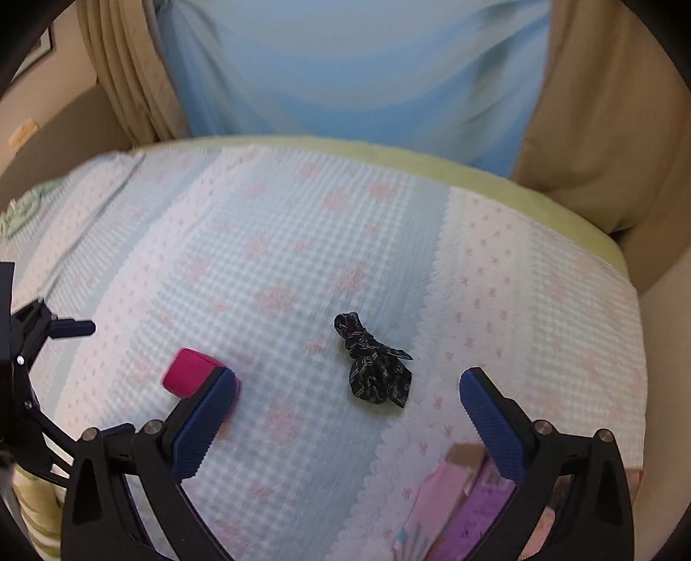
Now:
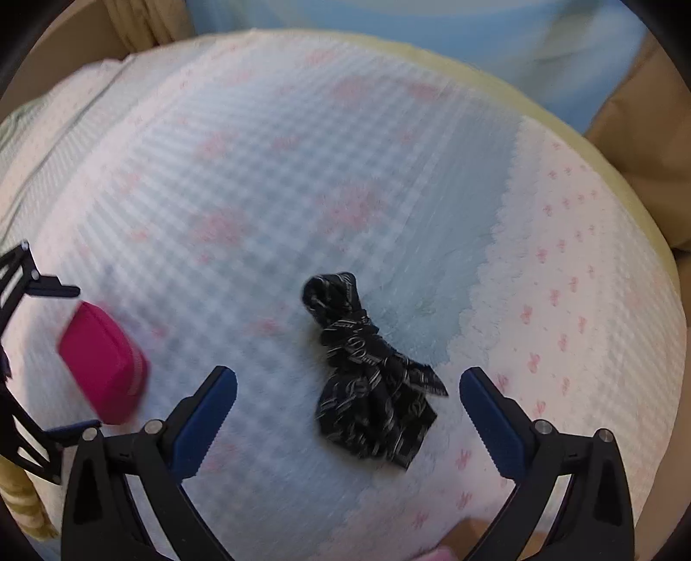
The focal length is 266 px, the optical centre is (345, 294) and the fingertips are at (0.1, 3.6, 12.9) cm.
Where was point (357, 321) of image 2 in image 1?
[362, 331]
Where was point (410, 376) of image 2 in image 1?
[392, 353]
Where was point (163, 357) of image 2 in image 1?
[252, 376]
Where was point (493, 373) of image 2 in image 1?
[443, 352]
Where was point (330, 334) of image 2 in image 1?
[350, 339]
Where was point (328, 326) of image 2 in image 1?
[348, 336]
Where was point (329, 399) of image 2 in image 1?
[354, 371]
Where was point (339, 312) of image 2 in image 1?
[353, 328]
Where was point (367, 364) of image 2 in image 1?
[369, 349]
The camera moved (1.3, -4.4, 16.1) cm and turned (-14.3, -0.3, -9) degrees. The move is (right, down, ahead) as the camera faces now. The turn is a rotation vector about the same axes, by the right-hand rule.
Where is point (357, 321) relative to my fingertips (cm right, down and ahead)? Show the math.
Match in image 1: (362, 331)
Lens distortion: small
With the camera's turn undone = (362, 331) rotated by (14.3, 0.3, 9) degrees = (363, 267)
Parallax in y = 267 - 321 = -54 px
Pixels from centre = 267 - 294 = -27 px
Depth = (focal length * move down - pixels from centre * move ahead) / parallax = (266 * (-4.4) - (-27) * 16.1) / (-54) = (-1170.4 - (-434.7)) / (-54) = -735.7 / (-54) = 13.6 cm
Right of the camera = (x - centre x) * depth / focal length = (357 - 345) * 13.6 / 266 = 0.6 cm
Down from the camera = (y - centre y) * depth / focal length = (321 - 294) * 13.6 / 266 = 1.4 cm
From the fingertips = (right, down, depth) - fingertips = (0.6, 1.4, 13.6) - (0.1, 3.6, 12.9) = (0.5, -2.2, 0.7) cm
Would the fingertips close on that exact spot? no
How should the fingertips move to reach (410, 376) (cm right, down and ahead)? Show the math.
Match in image 1: (392, 353)
Lens distortion: small
With the camera's turn undone = (392, 353) rotated by (14.3, 0.3, 9) degrees = (388, 292)
Parallax in y = 292 - 376 = -84 px
Pixels from centre = 292 - 294 = -2 px
Depth = (focal length * move down - pixels from centre * move ahead) / parallax = (266 * (-4.4) - (-2) * 16.1) / (-84) = (-1170.4 - (-32.2)) / (-84) = -1138.2 / (-84) = 13.6 cm
Right of the camera ~ 3.5 cm
Down from the camera ~ 4.4 cm
From the fingertips = (right, down, depth) - fingertips = (3.5, 4.4, 13.6) - (0.1, 3.6, 12.9) = (3.4, 0.8, 0.7) cm
Would the fingertips close on that exact spot? maybe
